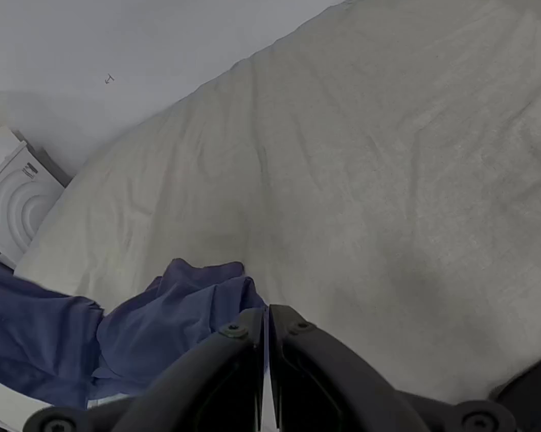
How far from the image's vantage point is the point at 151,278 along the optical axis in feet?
1.295

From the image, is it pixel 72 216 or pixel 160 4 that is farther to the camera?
pixel 160 4

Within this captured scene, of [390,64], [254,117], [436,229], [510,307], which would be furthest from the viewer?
[254,117]

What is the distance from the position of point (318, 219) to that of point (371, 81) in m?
0.282

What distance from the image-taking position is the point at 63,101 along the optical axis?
1135 millimetres

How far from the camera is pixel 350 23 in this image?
0.682 m

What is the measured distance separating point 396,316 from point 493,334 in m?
0.079

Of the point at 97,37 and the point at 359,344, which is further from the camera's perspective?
the point at 97,37

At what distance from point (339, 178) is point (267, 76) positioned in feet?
1.608

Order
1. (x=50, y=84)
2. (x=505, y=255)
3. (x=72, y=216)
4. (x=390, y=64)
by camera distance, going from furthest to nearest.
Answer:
(x=50, y=84) > (x=72, y=216) > (x=390, y=64) > (x=505, y=255)

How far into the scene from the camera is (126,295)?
15.67 inches

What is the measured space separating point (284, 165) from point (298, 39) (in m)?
0.642

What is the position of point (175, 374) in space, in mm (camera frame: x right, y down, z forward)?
(-24, 41, 66)

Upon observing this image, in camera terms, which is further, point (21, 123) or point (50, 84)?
point (21, 123)

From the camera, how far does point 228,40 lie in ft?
3.434

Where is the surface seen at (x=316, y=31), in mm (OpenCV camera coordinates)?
(145, -570, 776)

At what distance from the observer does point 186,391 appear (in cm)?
5.9

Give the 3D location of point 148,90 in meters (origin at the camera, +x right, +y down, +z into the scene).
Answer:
(-0.558, -0.561, 1.160)

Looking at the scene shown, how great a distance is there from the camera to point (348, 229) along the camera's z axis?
290mm

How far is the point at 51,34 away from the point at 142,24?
18.74 inches

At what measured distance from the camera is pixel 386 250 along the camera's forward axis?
25.4 cm

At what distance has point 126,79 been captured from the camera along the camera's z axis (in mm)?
1114

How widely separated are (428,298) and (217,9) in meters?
1.211
